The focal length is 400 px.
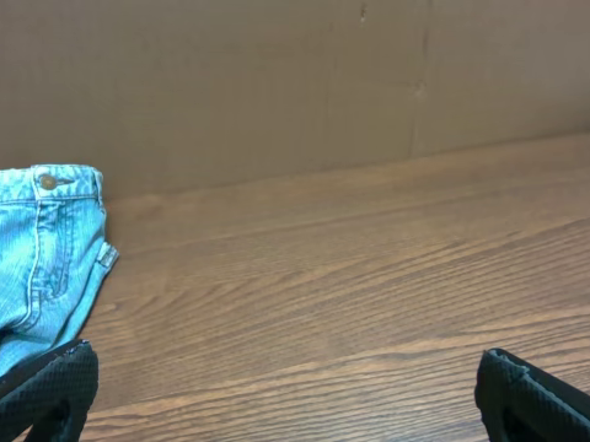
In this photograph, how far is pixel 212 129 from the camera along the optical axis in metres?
0.566

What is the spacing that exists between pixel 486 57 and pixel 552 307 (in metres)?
0.424

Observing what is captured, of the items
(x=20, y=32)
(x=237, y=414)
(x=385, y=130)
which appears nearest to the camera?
(x=237, y=414)

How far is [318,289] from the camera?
386 millimetres

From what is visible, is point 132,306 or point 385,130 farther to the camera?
point 385,130

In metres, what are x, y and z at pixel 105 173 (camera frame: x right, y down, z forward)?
(-0.271, -0.067, 0.564)

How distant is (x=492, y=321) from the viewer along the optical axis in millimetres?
336

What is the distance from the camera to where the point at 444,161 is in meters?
0.644

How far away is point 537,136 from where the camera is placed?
2.347 feet

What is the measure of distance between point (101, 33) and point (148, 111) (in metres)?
0.104

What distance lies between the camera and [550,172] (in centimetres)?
58.8

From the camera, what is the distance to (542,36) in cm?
61.5

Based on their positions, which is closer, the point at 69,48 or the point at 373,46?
the point at 69,48

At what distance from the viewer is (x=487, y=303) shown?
1.164ft

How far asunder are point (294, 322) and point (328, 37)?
38.9 cm

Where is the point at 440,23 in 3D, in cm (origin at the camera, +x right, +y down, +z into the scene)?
(20.6, -28.0, 56.6)

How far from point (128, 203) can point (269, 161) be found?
8.54 inches
